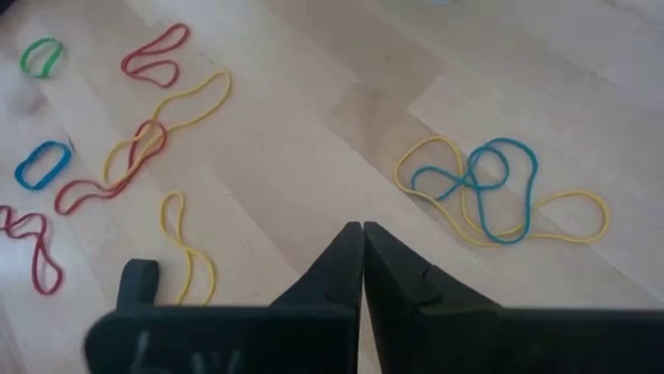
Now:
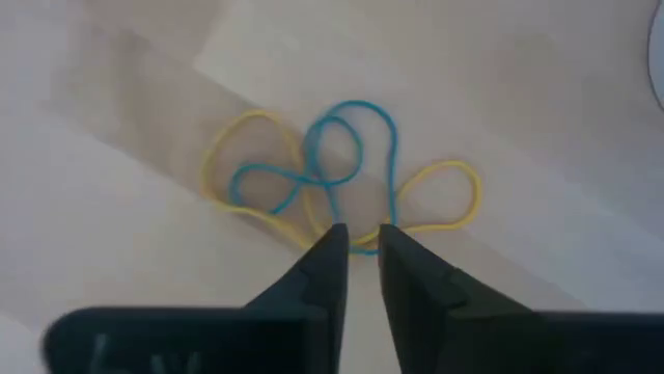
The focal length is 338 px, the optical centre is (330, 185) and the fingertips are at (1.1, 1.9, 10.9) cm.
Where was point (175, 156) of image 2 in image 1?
[383, 157]
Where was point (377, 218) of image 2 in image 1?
[513, 220]
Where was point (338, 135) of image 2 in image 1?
[492, 159]
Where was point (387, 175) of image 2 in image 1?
[526, 191]
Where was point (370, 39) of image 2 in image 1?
[525, 105]
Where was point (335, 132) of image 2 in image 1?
[490, 157]
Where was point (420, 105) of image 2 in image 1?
[559, 149]
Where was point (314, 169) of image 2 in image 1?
[471, 178]
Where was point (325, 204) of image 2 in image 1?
[474, 201]
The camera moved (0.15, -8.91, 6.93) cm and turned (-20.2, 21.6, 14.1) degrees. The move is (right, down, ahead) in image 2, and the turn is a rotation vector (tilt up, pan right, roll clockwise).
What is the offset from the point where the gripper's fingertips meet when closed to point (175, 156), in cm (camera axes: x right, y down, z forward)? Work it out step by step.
In image 1: (383, 157)
Lens distortion: small
Without the rotation = (383, 157) rotated by (20.2, -21.6, -14.1) degrees = (227, 29)
Parallax in y = 29 - 156 = -127 px
Pixels from centre = 29 - 185 = -156 px
Depth = (focal length × move down - pixels from centre × move ahead) / parallax = (338 × (-8.91) - (-156) × 6.93) / (-127) = (-3011.58 - (-1081.08)) / (-127) = -1930.5 / (-127) = 15.2 cm
Right of the camera = (x - centre x) × depth / focal length = (175 - 330) × 15.2 / 338 = -7.0 cm
Down from the camera = (y - centre y) × depth / focal length = (156 - 185) × 15.2 / 338 = -1.3 cm
From the fingertips = (right, down, depth) - fingertips = (-7.0, -1.3, 15.2) - (1.1, 1.9, 10.9) = (-8.1, -3.2, 4.3) cm
If I closed now, would that point be between the fingertips? no
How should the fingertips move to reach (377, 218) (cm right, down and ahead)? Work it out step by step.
In image 1: (513, 220)
Lens distortion: small
Without the rotation = (513, 220) rotated by (20.2, -21.6, -14.1) degrees = (363, 74)
Parallax in y = 74 - 218 = -144 px
Pixels from centre = 74 - 185 = -111 px
Depth = (focal length × move down - pixels from centre × move ahead) / parallax = (338 × (-8.91) - (-111) × 6.93) / (-144) = (-3011.58 - (-769.23)) / (-144) = -2242.35 / (-144) = 15.6 cm
Right of the camera = (x - centre x) × depth / focal length = (377 - 330) × 15.6 / 338 = 2.2 cm
Down from the camera = (y - centre y) × depth / focal length = (218 - 185) × 15.6 / 338 = 1.5 cm
From the fingertips = (right, down, depth) - fingertips = (2.2, 1.5, 15.6) - (1.1, 1.9, 10.9) = (1.1, -0.4, 4.7) cm
If I closed now, would that point be between the fingertips? no
